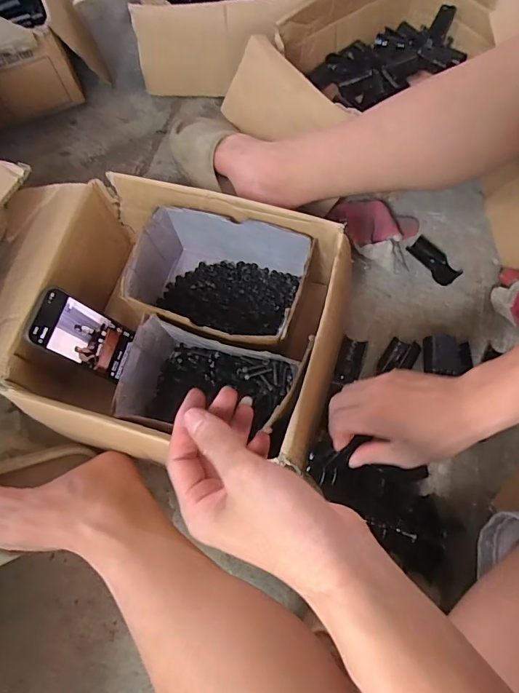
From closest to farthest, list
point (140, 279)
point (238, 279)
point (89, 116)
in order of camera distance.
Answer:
point (140, 279) < point (238, 279) < point (89, 116)

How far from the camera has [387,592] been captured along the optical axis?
0.22 metres

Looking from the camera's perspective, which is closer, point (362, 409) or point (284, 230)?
point (362, 409)

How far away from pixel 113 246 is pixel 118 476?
32.9cm

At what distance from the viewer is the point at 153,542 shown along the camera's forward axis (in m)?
0.39

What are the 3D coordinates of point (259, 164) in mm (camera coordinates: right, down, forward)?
(0, -235, 550)

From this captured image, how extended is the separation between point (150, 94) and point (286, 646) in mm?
855

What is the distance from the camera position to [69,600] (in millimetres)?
487

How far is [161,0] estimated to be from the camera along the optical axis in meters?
0.69

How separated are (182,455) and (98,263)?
39.9 cm

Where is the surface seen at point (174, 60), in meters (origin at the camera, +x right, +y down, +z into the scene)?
(-0.146, -0.492, 0.732)

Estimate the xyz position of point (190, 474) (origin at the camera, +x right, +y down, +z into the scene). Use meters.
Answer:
(-0.044, 0.081, 0.271)

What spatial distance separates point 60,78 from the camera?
72.7cm

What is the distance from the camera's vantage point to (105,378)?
539 millimetres

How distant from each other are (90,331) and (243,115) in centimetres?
40.9

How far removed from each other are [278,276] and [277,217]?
10.4cm

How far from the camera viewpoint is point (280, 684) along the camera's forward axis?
29.4cm

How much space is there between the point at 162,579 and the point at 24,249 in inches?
16.83

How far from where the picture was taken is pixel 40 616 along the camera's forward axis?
0.48m

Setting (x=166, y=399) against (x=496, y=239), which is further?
(x=496, y=239)

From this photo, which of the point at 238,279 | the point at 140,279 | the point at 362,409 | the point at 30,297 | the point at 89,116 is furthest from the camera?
the point at 89,116

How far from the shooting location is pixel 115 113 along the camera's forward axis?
77.5 centimetres

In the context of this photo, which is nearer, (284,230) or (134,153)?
(284,230)
